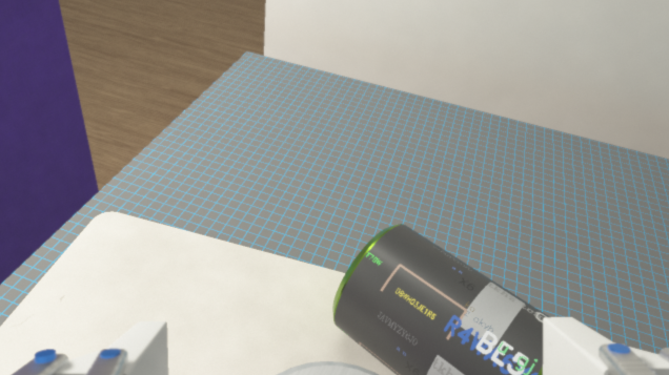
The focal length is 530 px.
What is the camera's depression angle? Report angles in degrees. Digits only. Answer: 41
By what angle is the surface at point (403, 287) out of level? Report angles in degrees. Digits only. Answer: 30
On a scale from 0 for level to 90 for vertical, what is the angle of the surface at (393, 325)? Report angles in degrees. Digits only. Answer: 60
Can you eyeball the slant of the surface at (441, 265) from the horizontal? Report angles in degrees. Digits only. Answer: 9
